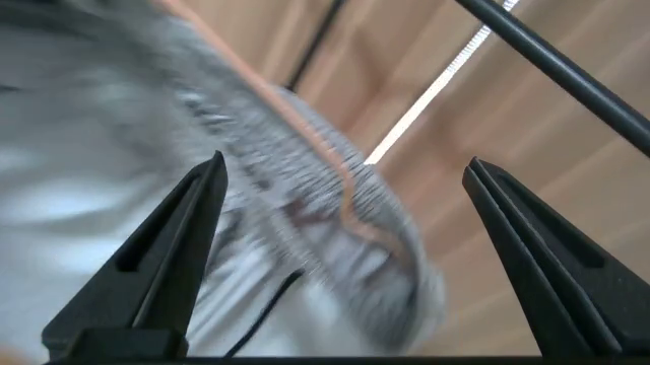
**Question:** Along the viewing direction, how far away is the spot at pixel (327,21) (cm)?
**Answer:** about 74 centimeters

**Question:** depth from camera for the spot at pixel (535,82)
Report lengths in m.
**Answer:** about 0.54 meters

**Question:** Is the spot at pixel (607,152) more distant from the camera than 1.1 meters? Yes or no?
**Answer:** no

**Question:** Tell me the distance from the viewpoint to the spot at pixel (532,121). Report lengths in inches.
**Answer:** about 22 inches

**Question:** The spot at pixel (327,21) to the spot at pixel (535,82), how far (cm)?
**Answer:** about 44 centimeters

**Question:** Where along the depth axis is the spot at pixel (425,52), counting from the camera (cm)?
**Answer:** about 61 centimeters

